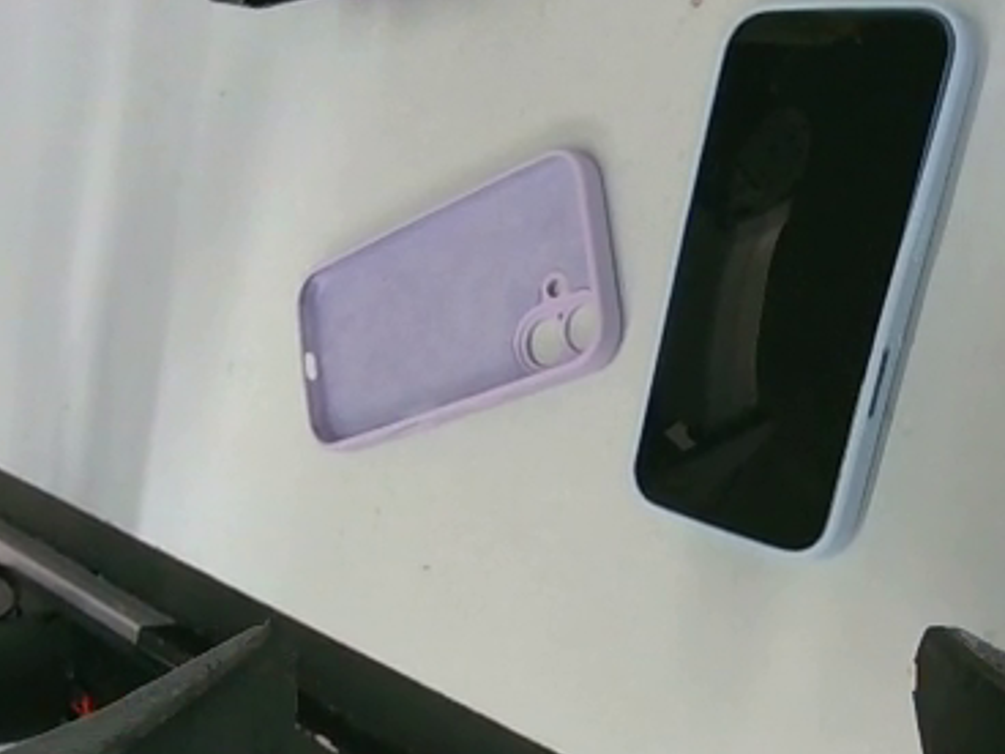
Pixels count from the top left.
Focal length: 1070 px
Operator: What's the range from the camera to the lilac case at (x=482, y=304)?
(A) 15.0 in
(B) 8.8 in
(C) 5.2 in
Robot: A
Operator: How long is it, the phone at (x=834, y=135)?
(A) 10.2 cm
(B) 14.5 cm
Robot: B
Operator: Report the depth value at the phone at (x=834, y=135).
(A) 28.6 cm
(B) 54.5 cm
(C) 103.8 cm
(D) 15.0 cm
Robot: A
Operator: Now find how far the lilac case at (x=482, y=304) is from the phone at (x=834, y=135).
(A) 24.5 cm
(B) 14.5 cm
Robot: B
